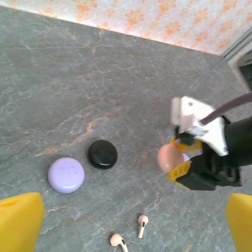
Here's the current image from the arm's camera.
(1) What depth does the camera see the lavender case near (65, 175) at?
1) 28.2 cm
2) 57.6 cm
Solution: 1
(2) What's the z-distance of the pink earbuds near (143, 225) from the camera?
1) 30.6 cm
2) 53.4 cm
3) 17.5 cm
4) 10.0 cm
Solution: 1
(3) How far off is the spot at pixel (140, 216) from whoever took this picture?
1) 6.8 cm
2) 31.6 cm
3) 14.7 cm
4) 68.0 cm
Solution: 2
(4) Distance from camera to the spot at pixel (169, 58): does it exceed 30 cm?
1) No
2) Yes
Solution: 2
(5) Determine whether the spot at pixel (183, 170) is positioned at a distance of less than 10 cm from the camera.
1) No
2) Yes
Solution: 1
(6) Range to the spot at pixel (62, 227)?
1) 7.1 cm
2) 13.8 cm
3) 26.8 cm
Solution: 3
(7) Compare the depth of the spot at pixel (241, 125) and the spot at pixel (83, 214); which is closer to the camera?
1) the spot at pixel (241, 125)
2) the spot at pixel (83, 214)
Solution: 1
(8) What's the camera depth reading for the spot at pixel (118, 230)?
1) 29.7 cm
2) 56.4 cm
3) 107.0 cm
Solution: 1
